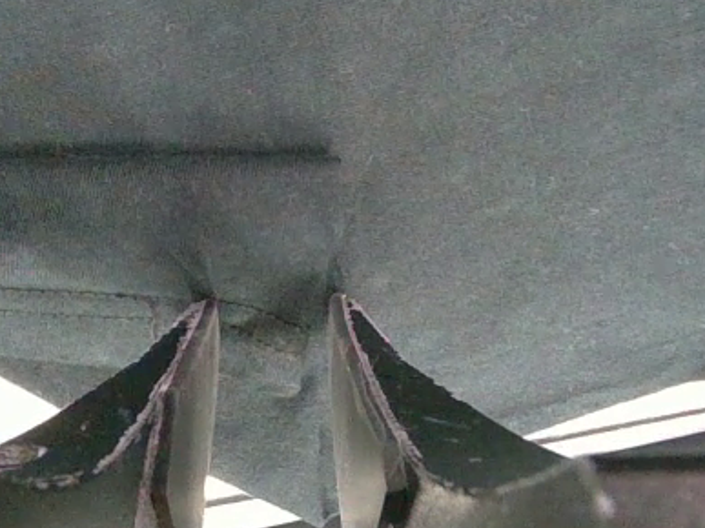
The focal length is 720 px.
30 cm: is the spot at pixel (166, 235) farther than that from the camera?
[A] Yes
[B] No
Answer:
B
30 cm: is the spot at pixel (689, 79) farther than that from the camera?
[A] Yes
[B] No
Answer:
B
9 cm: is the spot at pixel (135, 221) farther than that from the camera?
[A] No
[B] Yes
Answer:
B
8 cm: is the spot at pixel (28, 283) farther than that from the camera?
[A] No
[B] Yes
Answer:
B
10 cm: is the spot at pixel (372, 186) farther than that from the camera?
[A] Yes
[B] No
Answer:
A
